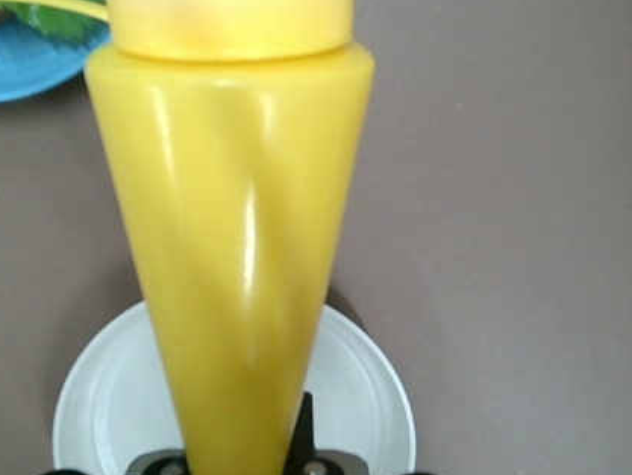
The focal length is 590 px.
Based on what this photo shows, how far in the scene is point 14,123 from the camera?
0.975 ft

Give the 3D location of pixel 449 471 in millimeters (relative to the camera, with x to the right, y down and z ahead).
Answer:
(82, 143, 366)

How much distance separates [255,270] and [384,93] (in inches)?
9.76

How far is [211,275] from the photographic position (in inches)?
3.05

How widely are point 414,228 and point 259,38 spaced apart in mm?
266

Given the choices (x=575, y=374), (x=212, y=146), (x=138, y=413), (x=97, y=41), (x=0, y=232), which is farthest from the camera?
(x=575, y=374)

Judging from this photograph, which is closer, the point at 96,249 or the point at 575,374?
the point at 96,249

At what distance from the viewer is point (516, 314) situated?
344mm

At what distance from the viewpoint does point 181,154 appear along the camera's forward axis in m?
0.07

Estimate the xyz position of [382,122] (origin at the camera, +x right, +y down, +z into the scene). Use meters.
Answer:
(0.035, -0.061, 0.312)

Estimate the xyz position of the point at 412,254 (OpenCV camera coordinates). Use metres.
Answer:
(0.054, 0.009, 0.331)

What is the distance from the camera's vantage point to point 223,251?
7.6 cm

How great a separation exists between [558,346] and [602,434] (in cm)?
6.8

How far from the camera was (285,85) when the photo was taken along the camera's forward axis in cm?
6.8

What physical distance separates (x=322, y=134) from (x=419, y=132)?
25.1cm

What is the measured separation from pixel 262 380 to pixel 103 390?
26.7 cm

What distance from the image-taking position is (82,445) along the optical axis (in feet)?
1.08

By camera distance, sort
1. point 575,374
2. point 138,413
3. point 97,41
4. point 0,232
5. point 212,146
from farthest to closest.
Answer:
point 575,374 → point 138,413 → point 0,232 → point 97,41 → point 212,146

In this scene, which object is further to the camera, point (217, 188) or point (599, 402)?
point (599, 402)

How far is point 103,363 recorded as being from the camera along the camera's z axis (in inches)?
12.45

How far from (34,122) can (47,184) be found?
3.3cm

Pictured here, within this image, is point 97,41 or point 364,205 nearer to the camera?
point 97,41

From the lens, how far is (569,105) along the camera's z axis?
12.48 inches
